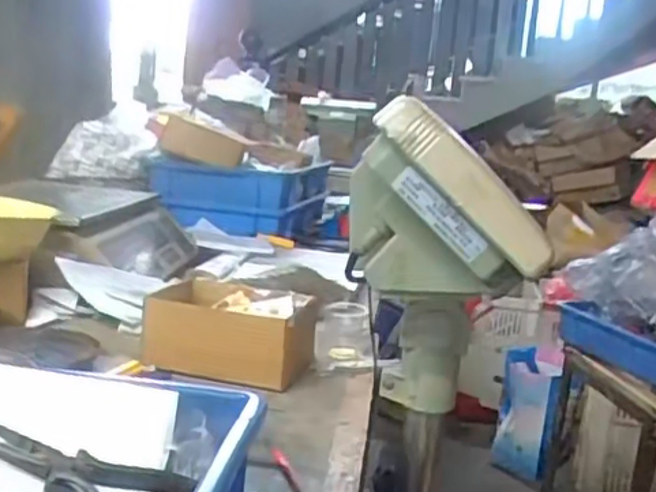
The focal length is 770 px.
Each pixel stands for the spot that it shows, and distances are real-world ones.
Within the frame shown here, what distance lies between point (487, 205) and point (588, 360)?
99.0cm

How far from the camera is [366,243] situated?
23.37 inches

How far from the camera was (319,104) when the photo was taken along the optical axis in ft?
8.276

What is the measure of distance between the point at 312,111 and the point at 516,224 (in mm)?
2016

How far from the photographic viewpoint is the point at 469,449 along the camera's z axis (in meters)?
2.021

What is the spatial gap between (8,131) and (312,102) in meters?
1.444

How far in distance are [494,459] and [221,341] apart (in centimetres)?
152.1

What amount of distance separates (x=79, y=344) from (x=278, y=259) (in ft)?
1.753

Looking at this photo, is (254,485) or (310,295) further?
(310,295)

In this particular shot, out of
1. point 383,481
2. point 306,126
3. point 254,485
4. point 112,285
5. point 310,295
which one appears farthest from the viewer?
point 306,126

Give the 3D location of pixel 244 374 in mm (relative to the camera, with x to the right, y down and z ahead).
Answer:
(-77, 119, 707)

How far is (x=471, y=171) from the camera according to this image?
536mm

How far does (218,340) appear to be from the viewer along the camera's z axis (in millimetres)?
703

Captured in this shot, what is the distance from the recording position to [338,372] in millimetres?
770

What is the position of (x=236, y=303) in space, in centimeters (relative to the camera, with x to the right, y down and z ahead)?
(-9.6, 6.0, 80.3)

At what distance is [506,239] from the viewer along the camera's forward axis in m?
0.525

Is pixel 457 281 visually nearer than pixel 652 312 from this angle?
Yes

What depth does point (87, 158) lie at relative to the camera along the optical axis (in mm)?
1386

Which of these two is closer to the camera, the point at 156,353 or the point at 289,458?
the point at 289,458

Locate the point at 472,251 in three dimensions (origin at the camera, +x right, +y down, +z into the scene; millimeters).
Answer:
(99, 4, 522)

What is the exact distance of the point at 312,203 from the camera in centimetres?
155.9

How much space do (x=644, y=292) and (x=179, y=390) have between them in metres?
1.247

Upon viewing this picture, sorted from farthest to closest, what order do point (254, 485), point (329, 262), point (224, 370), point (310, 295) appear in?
point (329, 262) → point (310, 295) → point (224, 370) → point (254, 485)
